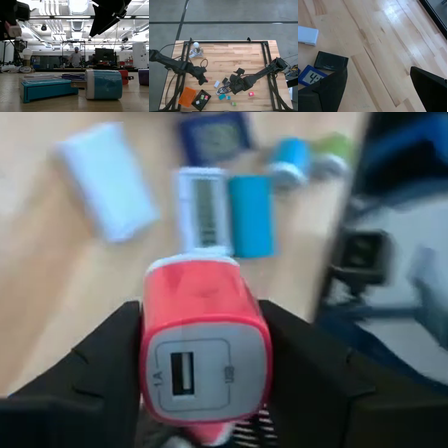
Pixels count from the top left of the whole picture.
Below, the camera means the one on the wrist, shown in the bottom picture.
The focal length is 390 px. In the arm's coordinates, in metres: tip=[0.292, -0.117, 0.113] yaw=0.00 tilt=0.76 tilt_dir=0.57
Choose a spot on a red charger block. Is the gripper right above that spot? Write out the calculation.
Red charger block: pixel (201, 342)
Spot straight below the gripper: (35, 290)
Gap right in the image ≈ -0.020 m, after correcting for the viewing angle (in raw pixels, the point is right of the landing spot)
Gap up in the image ≈ -0.001 m
Image right, in the arm's axes = (cos(yaw), sin(yaw)) = (cos(0.00), sin(0.00)) = (1.000, 0.000)
Image up, in the arm's axes = (-sin(yaw), cos(yaw)) = (0.000, 1.000)
Move = gap right × image right + gap up × image up = -0.020 × (1.000, 0.000) + (-0.001) × (0.000, 1.000) = (-0.020, -0.001) m
Goal = tip + move = (0.292, -0.117) + (-0.020, -0.001) = (0.272, -0.118) m
Length of the move = √((-0.020)² + (-0.001)²) = 0.02002 m
Lined up (within 0.02 m)? 0.02002 ≥ 0.02, so no
